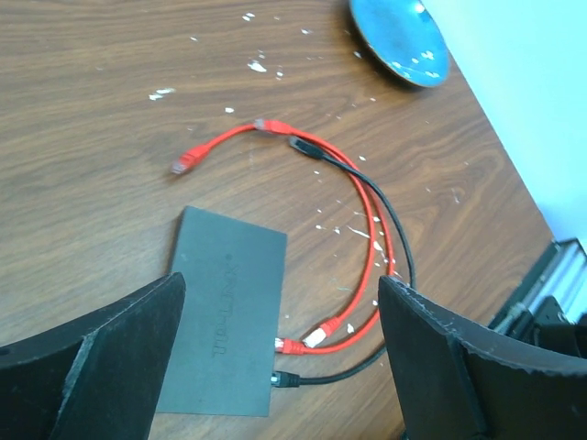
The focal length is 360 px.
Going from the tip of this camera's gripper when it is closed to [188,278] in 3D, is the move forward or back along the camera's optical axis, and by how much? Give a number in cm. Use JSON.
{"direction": "forward", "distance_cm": 13.9}

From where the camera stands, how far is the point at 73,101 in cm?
30.6

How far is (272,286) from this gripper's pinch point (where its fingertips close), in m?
0.178

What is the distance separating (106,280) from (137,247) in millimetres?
35

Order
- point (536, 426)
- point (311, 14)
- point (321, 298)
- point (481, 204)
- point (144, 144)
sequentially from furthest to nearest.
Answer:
point (481, 204) → point (311, 14) → point (321, 298) → point (144, 144) → point (536, 426)

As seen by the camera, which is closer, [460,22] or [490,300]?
[490,300]

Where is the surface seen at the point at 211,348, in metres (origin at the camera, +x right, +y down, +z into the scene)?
(-0.069, 0.099, 0.280)

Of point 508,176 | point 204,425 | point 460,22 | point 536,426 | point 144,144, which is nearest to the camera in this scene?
point 536,426

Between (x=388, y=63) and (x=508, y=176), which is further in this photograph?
(x=508, y=176)

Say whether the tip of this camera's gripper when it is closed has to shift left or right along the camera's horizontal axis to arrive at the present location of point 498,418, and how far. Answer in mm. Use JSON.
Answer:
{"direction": "right", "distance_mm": 43}

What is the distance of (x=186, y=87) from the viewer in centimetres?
36.7

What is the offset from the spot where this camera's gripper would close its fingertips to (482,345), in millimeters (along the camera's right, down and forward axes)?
(48, 2, -71)

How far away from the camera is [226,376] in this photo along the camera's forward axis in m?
0.279

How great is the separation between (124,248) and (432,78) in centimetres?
52.5

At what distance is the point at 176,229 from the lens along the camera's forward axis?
319 millimetres

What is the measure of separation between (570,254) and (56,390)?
83.5cm

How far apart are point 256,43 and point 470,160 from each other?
1.304 feet

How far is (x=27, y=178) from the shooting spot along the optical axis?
27.2 centimetres

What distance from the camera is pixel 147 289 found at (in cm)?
12.2

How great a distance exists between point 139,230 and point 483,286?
467 mm

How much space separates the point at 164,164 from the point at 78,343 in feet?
0.904

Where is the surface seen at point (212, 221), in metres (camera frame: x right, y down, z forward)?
(-0.076, -0.001, 0.311)

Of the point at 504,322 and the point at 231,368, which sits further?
the point at 504,322

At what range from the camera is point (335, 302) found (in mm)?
380

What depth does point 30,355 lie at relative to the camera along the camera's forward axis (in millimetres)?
70

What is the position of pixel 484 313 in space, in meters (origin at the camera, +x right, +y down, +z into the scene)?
(0.262, 0.129, 0.502)

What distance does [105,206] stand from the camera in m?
0.295
